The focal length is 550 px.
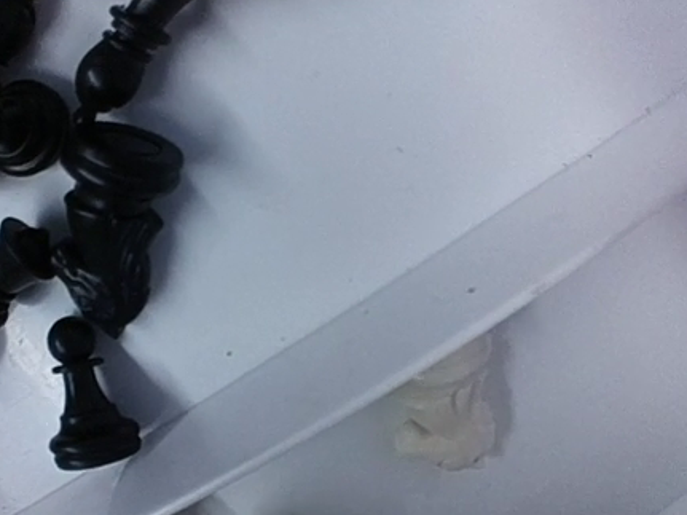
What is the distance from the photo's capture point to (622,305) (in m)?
0.09

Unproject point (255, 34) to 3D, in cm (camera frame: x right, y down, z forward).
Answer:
(-1.3, -3.4, 7.8)

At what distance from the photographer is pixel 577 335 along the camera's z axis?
90mm

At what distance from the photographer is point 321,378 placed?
68mm

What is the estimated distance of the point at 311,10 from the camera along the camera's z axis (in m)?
0.08

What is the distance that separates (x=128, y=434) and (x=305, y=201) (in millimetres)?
46

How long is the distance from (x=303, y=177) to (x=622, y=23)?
0.201ft

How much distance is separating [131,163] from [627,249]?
0.08 meters

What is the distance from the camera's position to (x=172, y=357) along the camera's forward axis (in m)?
0.09

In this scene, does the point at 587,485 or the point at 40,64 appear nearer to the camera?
the point at 40,64

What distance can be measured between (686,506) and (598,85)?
0.09 metres

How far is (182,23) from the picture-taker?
0.252 feet

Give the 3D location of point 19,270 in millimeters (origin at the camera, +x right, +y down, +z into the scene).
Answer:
(-48, 1, 72)

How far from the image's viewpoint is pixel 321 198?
83 millimetres

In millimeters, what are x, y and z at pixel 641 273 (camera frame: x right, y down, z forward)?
(54, 2, 89)

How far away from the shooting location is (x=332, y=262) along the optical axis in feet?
0.28

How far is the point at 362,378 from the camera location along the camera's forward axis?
0.202 feet

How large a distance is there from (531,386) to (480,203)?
34 millimetres
